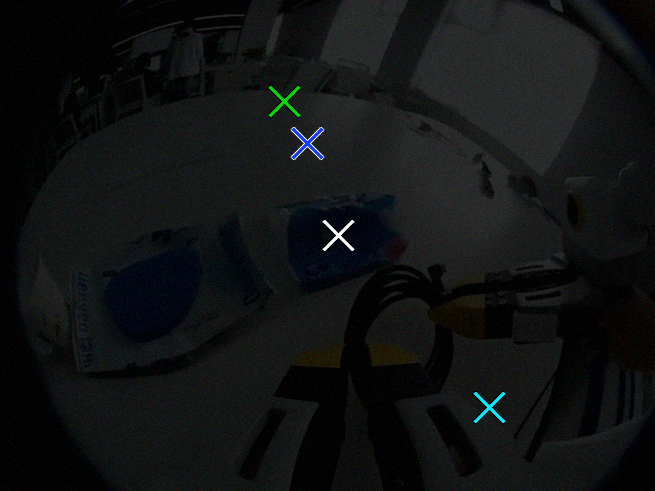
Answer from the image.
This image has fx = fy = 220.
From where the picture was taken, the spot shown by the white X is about 8.5 in away.
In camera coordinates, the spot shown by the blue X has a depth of 14.3 in.
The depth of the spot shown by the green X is 21.9 in.
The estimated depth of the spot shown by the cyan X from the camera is 5.5 in.
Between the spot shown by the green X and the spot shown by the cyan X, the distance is 33.0 in.
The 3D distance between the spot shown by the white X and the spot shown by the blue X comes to 9.7 in.
